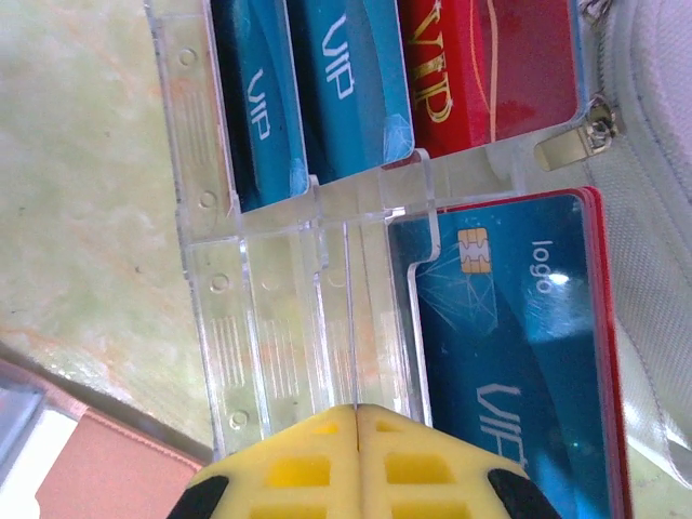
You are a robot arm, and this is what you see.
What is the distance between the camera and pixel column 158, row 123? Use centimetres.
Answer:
Relative to the camera, pixel column 158, row 123 sits at a depth of 18.1 cm.
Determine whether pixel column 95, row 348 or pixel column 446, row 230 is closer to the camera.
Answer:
Of pixel column 95, row 348 and pixel column 446, row 230, nearest the camera position is pixel column 446, row 230.
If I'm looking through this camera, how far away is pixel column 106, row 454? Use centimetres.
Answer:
The camera sees pixel column 106, row 454 at a depth of 18.2 cm.
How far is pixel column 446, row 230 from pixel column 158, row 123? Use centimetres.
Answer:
A string stretched from pixel column 446, row 230 to pixel column 158, row 123 would measure 14.0 cm.
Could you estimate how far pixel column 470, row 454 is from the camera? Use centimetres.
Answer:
The estimated depth of pixel column 470, row 454 from the camera is 6.8 cm.
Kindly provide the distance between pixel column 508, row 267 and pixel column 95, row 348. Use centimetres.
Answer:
The Euclidean distance from pixel column 508, row 267 to pixel column 95, row 348 measures 17.4 cm.
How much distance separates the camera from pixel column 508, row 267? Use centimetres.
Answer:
The photo places pixel column 508, row 267 at a depth of 9.5 cm.
